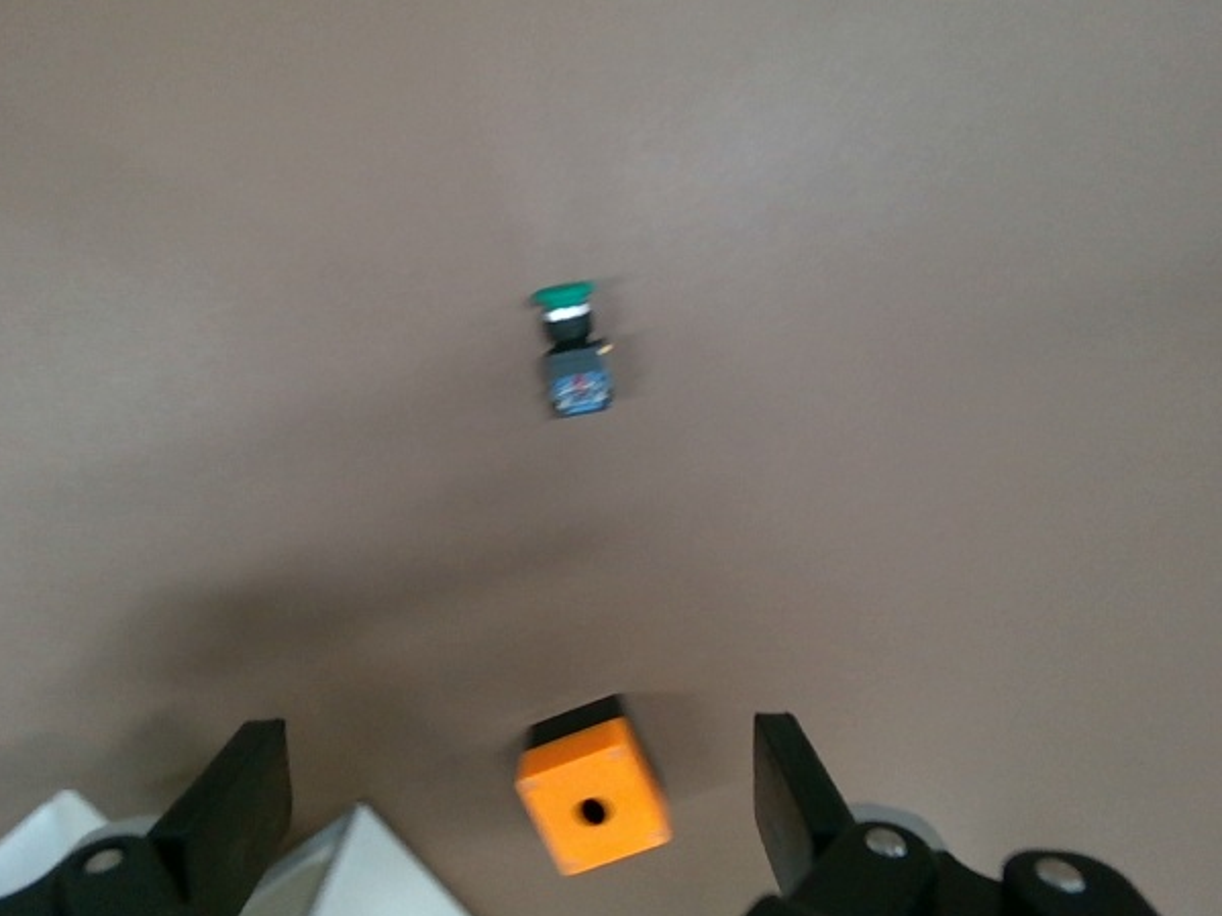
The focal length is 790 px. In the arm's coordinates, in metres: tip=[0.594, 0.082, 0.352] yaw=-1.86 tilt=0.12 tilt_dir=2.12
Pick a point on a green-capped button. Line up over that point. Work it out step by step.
Green-capped button: at (570, 347)
Going straight down, the gripper lands at: (597, 419)
Error right in the image ~ -0.016 m
Error up in the image ~ 0.049 m
Image right, in the arm's axes = (cos(yaw), sin(yaw)) = (cos(-1.86), sin(-1.86)) = (-0.285, -0.958)
Image up, in the arm's axes = (-sin(yaw), cos(yaw)) = (0.958, -0.285)
Move = error right * image right + error up * image up = -0.016 * (-0.285, -0.958) + 0.049 * (0.958, -0.285) = (0.052, 0.001) m
New position = tip + move = (0.594, 0.082) + (0.052, 0.001) = (0.646, 0.083) m
Length of the move = sqrt(0.052**2 + 0.001**2) = 0.052 m
Lined up already (within 0.02 m)? 0.052 >= 0.02, so no
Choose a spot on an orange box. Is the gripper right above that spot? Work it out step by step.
Orange box: at (594, 800)
Going straight down, the gripper lands at: (597, 419)
Error right in the image ~ -0.002 m
Error up in the image ~ -0.246 m
Image right, in the arm's axes = (cos(yaw), sin(yaw)) = (cos(-1.86), sin(-1.86)) = (-0.285, -0.958)
Image up, in the arm's axes = (-sin(yaw), cos(yaw)) = (0.958, -0.285)
Move = error right * image right + error up * image up = -0.002 * (-0.285, -0.958) + (-0.246) * (0.958, -0.285) = (-0.235, 0.072) m
New position = tip + move = (0.594, 0.082) + (-0.235, 0.072) = (0.359, 0.154) m
Length of the move = sqrt((-0.235)**2 + 0.072**2) = 0.246 m
Lined up (within 0.02 m)? 0.246 >= 0.02, so no
